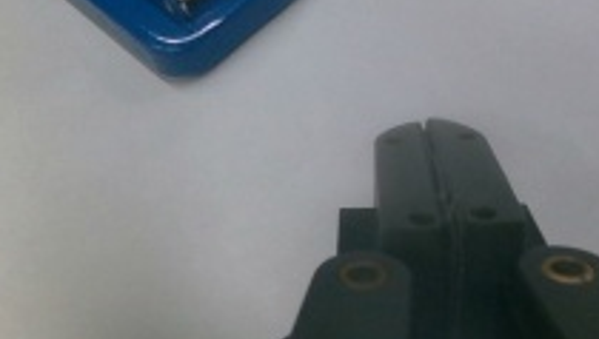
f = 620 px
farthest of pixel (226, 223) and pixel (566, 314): pixel (226, 223)
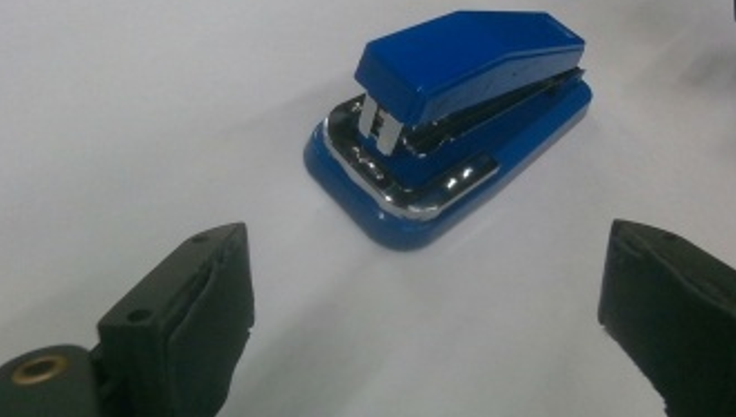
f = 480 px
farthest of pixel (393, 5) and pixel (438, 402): pixel (393, 5)
